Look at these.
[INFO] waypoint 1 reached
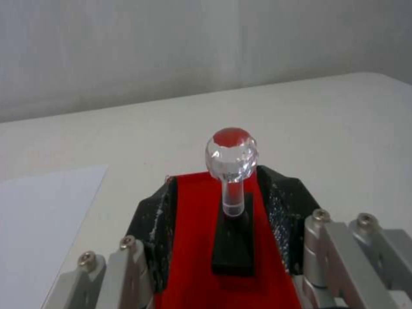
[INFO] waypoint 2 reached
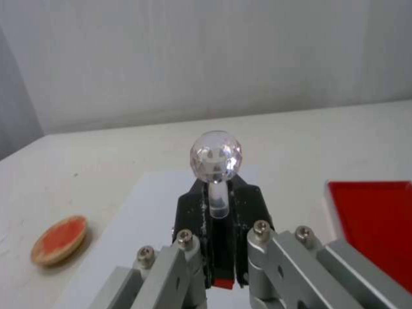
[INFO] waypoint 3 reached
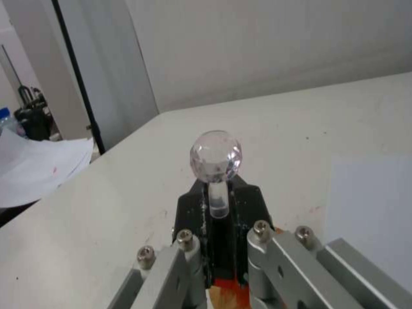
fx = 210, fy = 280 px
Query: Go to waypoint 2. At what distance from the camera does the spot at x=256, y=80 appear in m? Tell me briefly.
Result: 0.499 meters from the camera.
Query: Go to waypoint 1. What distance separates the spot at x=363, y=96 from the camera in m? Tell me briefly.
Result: Roughly 0.361 meters from the viewpoint.
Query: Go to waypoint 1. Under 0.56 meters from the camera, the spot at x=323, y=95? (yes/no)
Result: Yes
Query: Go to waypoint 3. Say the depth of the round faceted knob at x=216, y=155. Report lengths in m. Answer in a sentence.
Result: It's about 0.104 meters away.
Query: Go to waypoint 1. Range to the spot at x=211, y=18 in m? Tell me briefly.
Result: Approximately 0.388 meters.
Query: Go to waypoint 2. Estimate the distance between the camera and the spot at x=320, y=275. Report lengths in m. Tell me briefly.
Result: Maybe 0.062 meters.
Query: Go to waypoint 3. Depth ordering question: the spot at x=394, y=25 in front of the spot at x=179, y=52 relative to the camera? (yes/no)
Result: Yes
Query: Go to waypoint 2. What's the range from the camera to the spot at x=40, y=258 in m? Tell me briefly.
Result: Close to 0.262 meters.
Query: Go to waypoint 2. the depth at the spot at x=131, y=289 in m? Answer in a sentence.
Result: It's about 0.075 meters away.
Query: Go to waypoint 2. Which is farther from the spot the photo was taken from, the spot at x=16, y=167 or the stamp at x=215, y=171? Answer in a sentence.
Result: The spot at x=16, y=167 is further.
